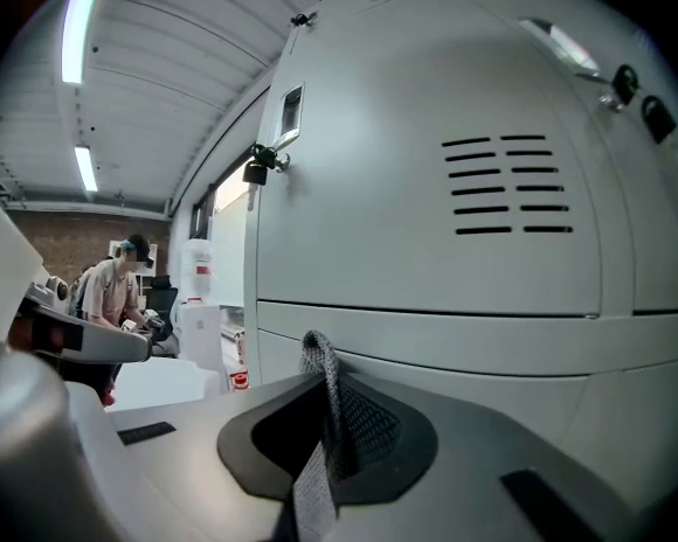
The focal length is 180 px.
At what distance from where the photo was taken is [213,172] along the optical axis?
2.16m

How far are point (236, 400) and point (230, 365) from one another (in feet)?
4.93

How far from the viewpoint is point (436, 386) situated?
0.259ft

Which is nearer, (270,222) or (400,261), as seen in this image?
(400,261)

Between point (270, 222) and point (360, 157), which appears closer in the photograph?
point (360, 157)

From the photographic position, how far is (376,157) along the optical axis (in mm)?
109

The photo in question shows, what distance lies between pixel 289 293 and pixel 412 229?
0.348 ft

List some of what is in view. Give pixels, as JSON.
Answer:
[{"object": "thin grey mesh cloth", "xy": [322, 446]}]

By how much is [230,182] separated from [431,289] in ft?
9.24

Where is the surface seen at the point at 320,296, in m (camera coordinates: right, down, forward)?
(-0.013, 0.018, 0.126)

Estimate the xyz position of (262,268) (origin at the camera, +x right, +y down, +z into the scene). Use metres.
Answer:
(-0.077, -0.004, 0.169)

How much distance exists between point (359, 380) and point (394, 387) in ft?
0.07

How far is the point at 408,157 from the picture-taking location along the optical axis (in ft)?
0.32

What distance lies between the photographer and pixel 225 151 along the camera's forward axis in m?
1.81

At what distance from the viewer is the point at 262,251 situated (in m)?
0.17

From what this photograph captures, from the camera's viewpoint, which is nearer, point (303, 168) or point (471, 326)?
point (471, 326)

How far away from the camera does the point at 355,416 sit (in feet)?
0.25

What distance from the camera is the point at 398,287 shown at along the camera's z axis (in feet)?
0.32
